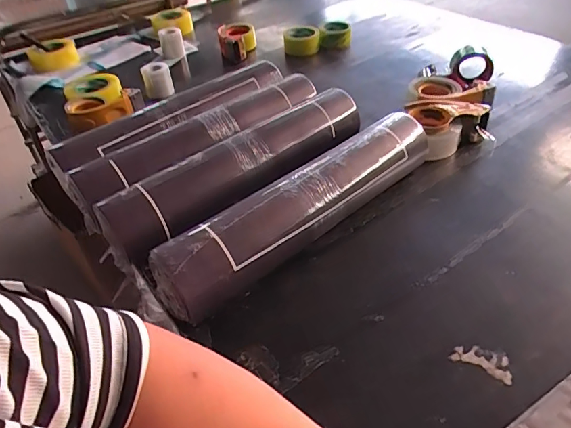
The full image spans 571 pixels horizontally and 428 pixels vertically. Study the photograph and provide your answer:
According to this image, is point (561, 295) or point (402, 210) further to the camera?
point (402, 210)

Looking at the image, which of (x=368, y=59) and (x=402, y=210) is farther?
(x=368, y=59)

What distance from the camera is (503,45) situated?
1188 mm

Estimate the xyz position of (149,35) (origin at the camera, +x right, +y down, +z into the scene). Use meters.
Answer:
(-0.366, -0.481, 1.213)

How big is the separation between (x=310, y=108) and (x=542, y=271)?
0.450m

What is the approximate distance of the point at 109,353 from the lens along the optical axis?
0.302 meters

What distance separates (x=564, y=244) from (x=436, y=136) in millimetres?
276

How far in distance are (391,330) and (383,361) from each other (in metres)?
0.047

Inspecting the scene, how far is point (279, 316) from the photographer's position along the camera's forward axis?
584 mm

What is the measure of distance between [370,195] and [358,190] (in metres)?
0.030

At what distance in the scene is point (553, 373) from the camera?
1.670ft

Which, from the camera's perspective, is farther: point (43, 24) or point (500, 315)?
point (43, 24)

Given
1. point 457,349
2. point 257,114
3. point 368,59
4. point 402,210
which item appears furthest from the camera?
point 368,59

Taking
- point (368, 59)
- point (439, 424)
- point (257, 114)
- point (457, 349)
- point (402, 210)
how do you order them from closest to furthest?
point (439, 424) < point (457, 349) < point (402, 210) < point (257, 114) < point (368, 59)

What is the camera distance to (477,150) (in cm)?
84.4

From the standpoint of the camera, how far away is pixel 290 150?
781 mm

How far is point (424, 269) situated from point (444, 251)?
49mm

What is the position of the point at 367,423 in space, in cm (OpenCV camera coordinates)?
(8.8, 22.4, 48.2)

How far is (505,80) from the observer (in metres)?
1.049

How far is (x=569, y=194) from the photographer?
73.9cm

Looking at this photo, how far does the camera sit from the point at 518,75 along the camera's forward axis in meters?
1.081

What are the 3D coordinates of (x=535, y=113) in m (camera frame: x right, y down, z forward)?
(0.515, -0.207, 0.926)

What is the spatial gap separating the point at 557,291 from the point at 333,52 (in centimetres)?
88.9
